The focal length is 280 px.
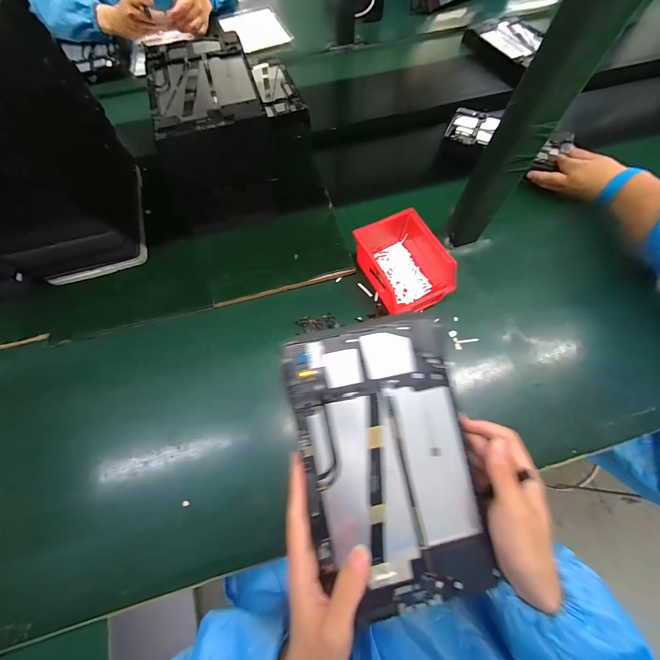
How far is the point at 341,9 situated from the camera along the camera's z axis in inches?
28.48

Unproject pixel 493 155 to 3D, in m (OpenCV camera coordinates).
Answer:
(0.207, -0.220, 0.359)

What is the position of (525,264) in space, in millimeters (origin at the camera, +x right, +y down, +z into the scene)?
(404, -136, 587)

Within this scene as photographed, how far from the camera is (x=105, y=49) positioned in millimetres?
746

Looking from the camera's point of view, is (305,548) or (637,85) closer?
(305,548)

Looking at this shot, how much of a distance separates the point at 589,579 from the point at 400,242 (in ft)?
1.477

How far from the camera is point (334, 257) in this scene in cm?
48.9

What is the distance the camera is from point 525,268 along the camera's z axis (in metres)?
0.588

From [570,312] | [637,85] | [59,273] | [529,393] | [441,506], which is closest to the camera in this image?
[441,506]

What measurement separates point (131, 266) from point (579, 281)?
0.829m

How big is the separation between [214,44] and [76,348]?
59.8 centimetres

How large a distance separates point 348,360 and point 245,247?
1.078ft

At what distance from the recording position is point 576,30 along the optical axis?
9.76 inches

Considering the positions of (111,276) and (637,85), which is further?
(637,85)

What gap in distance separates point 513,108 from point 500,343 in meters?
0.294

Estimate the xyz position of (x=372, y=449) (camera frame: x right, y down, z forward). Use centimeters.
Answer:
(3.8, 10.7, 25.5)

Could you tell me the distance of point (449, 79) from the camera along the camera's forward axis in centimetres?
89.3

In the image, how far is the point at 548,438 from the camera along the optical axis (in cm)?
37.3

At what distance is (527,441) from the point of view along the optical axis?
0.379 meters

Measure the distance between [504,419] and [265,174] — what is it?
0.525 m

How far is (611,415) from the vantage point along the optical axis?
1.294ft

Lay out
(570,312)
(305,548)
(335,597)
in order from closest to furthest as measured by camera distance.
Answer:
(335,597)
(305,548)
(570,312)

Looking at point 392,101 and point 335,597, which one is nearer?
point 335,597
